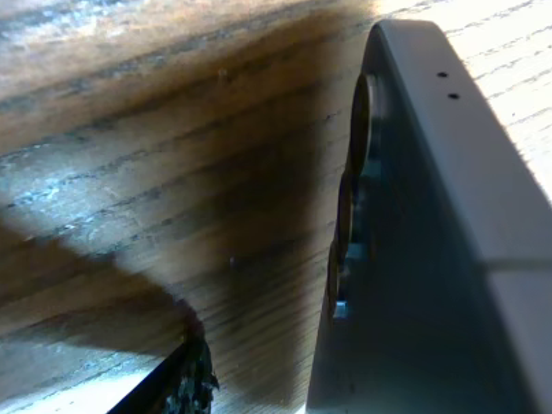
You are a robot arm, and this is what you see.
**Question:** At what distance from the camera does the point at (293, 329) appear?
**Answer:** Approximately 12.1 centimeters.

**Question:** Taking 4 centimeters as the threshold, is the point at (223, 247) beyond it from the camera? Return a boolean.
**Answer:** True

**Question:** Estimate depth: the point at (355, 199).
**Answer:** Approximately 7.3 centimeters.

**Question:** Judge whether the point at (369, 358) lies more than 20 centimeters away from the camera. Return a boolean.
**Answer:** False

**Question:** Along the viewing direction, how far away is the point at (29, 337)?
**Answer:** Approximately 6.9 centimeters.

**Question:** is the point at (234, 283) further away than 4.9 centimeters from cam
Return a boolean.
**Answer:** True

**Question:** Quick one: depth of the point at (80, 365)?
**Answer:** Approximately 7.9 centimeters.

